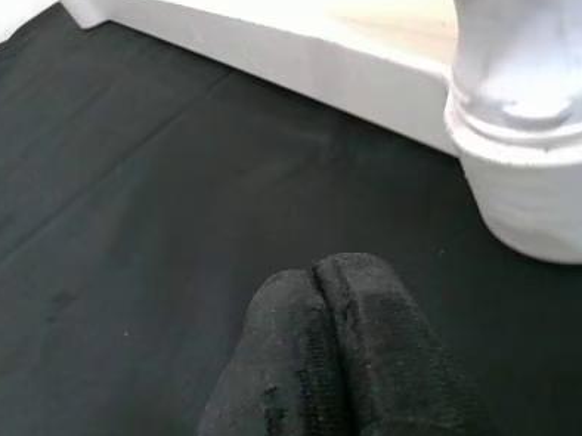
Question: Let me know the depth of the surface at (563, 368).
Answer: About 5.7 inches.

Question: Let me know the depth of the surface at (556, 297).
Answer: About 6.1 inches.

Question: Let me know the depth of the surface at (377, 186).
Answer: About 8.4 inches.

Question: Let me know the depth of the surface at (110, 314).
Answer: About 9.6 inches.

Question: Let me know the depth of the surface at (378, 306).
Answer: About 3.0 inches.

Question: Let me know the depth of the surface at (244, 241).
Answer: About 9.3 inches.

